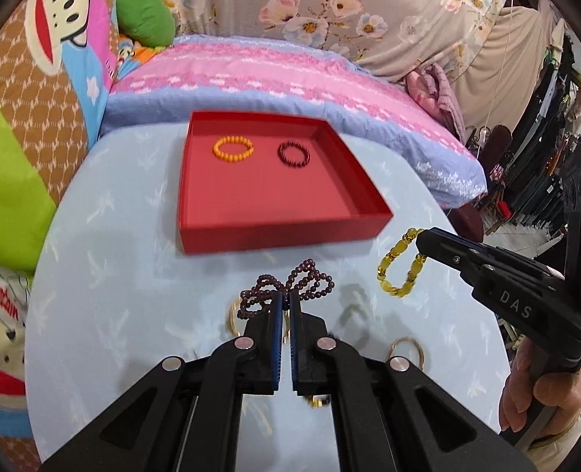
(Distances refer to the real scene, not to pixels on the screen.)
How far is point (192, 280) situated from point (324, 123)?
0.352 meters

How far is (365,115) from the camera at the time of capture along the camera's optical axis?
0.526m

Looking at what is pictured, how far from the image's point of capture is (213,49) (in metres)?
0.653

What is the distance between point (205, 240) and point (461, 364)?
35.9 centimetres

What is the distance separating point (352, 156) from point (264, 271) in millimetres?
222

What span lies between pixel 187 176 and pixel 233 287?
0.167m

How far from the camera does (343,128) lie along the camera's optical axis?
0.503m

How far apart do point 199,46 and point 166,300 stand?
983mm

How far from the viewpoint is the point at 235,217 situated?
274 millimetres

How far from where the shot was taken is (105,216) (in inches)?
8.84

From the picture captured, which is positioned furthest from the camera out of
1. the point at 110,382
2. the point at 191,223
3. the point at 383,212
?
the point at 383,212

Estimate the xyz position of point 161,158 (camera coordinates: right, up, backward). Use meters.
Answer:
(-0.196, 0.119, -0.305)

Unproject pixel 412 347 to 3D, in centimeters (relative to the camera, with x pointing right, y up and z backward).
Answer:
(14.5, -13.1, -22.9)

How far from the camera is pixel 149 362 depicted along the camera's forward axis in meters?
0.158

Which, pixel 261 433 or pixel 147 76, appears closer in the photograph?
pixel 261 433

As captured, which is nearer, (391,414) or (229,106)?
(391,414)

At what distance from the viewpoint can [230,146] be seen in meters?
0.355

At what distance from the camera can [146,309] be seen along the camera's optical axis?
185 mm

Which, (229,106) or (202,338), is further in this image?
(229,106)

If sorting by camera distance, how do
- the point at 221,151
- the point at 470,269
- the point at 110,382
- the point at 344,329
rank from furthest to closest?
the point at 221,151
the point at 344,329
the point at 110,382
the point at 470,269

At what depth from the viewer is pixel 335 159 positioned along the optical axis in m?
0.379

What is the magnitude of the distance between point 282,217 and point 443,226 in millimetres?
317

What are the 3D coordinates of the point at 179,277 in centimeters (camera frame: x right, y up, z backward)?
(-11.1, -4.1, -21.4)
